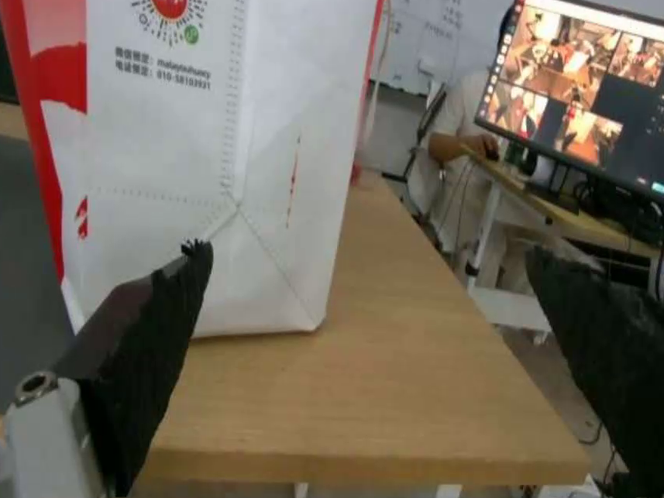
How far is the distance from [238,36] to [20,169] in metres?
0.383

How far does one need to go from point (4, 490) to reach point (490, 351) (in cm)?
45.7

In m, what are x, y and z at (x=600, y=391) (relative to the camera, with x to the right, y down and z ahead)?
(0.066, 0.026, 0.090)

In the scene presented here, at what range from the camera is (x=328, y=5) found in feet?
0.936

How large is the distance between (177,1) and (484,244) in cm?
147.7

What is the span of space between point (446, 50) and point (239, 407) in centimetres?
307.1

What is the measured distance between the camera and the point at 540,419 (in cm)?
37.7

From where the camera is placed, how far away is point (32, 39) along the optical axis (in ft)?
0.809

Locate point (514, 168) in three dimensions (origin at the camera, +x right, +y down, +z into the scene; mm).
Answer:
(697, -231, 1430)

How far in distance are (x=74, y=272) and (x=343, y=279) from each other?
0.291 metres

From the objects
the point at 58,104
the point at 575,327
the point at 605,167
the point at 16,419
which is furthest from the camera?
the point at 605,167

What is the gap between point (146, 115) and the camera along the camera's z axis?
25.6cm

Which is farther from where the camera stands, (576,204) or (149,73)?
(576,204)

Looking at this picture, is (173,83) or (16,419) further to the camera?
(173,83)

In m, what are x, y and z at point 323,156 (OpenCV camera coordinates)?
(-0.007, -0.058, 0.318)

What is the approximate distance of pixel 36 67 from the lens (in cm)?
25.0

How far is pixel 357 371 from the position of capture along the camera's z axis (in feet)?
1.192

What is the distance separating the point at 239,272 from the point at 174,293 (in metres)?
0.219

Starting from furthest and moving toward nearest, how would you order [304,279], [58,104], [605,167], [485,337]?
1. [605,167]
2. [485,337]
3. [304,279]
4. [58,104]

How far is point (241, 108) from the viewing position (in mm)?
279

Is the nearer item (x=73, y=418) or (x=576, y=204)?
(x=73, y=418)

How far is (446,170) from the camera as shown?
2.039 metres

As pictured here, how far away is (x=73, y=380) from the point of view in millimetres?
70
